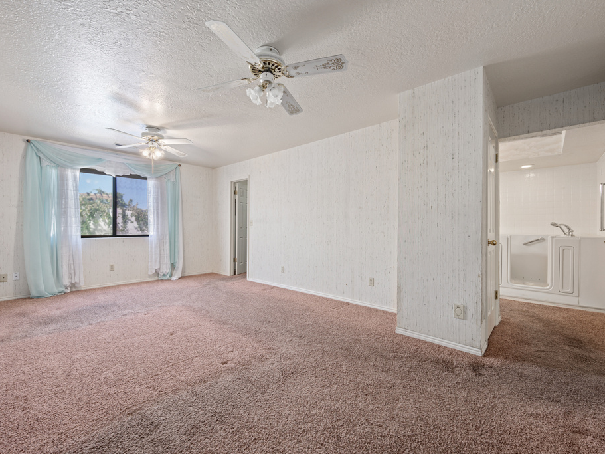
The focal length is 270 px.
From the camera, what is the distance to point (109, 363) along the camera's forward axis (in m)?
2.08

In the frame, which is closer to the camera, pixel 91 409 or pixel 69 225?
pixel 91 409

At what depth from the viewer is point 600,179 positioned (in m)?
4.03

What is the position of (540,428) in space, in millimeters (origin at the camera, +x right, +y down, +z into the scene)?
(1241, 1050, 1423)

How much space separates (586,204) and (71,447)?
6525 millimetres

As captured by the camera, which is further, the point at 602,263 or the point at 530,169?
the point at 530,169

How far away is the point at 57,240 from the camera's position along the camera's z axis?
4.17 m

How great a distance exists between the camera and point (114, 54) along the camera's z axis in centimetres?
205

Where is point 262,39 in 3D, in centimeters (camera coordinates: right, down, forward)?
(-28, -131, 190)

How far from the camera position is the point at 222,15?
170 centimetres

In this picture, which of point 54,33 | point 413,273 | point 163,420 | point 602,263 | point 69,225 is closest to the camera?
point 163,420

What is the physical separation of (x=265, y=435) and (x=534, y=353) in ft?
7.52

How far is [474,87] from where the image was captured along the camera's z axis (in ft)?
7.45

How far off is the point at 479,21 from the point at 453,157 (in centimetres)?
96

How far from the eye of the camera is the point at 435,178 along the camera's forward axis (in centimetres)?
247

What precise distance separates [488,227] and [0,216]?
20.3ft

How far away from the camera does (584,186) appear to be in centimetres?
436

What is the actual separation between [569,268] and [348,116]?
11.4 feet

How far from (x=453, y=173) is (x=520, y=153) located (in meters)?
2.38

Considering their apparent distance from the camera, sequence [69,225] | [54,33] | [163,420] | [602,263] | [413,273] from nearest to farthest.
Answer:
[163,420]
[54,33]
[413,273]
[602,263]
[69,225]

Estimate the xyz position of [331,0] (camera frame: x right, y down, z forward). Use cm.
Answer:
(17, -132, 158)

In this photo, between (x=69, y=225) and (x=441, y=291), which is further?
(x=69, y=225)

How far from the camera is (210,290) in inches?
177
